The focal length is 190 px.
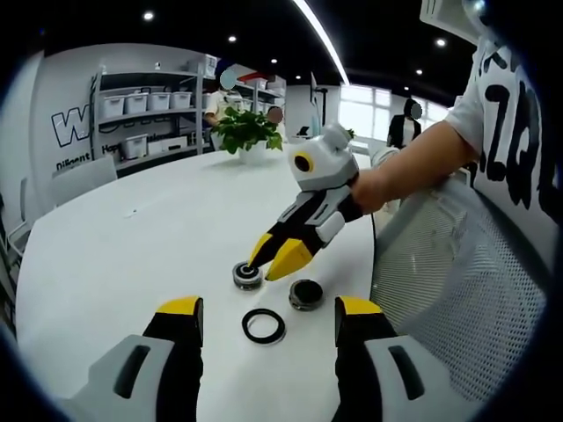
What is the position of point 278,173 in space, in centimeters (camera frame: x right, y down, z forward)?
(0.6, -17.0, 77.2)

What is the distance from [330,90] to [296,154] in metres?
5.841

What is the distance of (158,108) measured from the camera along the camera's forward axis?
5.266ft

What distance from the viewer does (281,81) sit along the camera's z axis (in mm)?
3989

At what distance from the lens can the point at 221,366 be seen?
135 millimetres

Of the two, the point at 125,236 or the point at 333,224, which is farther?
the point at 125,236

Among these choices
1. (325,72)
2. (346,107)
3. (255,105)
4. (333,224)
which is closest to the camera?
(333,224)

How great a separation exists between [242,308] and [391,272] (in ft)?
0.806

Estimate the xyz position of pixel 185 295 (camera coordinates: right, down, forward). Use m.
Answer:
(-0.125, 0.111, 0.213)

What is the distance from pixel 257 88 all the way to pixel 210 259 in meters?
3.830

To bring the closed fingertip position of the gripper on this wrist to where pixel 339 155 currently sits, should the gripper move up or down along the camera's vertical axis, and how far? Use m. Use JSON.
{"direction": "up", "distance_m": 0.128}

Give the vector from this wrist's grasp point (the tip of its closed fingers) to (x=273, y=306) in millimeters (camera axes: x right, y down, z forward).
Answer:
(-8, 58, 99)

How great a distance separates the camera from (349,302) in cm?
9.0

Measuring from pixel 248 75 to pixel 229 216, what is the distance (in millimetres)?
4396

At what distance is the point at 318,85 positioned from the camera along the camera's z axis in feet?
15.104

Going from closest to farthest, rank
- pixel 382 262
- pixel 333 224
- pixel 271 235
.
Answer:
pixel 333 224 < pixel 271 235 < pixel 382 262

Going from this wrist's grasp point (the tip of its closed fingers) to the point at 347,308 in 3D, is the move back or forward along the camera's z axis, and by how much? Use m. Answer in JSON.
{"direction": "back", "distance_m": 0.030}

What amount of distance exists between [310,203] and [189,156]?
2995 mm

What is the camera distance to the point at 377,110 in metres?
4.123

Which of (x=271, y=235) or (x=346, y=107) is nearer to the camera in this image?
(x=271, y=235)

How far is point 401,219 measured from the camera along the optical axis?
0.315 meters

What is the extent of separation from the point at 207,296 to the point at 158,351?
0.189 meters

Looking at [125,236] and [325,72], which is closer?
[125,236]

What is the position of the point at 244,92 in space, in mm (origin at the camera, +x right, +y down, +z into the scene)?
(-655, -2490, 3195)

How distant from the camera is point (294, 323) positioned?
0.191 metres

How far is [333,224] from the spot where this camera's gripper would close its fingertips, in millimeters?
103

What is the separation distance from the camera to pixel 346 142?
19.8cm
